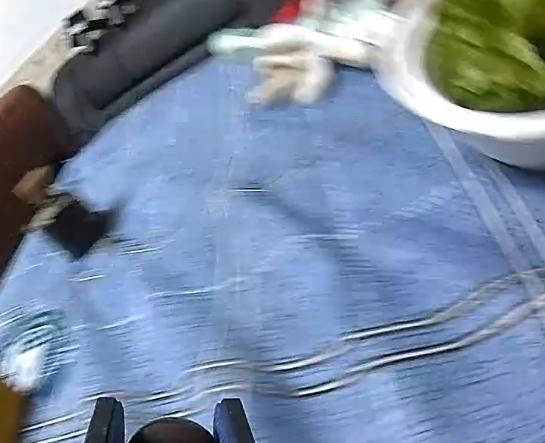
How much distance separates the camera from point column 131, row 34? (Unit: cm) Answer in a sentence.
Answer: The camera's distance to point column 131, row 34 comes out to 138.2 cm.
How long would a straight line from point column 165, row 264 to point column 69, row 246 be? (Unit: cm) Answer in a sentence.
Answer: The real-world distance between point column 165, row 264 and point column 69, row 246 is approximately 15.3 cm.
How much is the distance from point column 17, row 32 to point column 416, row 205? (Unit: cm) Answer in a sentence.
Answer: Point column 416, row 205 lies at a distance from point column 17, row 32 of about 189.1 cm.
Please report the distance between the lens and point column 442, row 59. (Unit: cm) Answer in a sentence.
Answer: The distance from the camera to point column 442, row 59 is 20.8 cm.
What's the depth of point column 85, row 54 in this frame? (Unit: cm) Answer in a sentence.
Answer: The camera's distance to point column 85, row 54 comes out to 147.1 cm.
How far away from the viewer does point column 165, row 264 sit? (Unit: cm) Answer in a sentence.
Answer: From the viewpoint of this photo, point column 165, row 264 is 31.2 cm away.
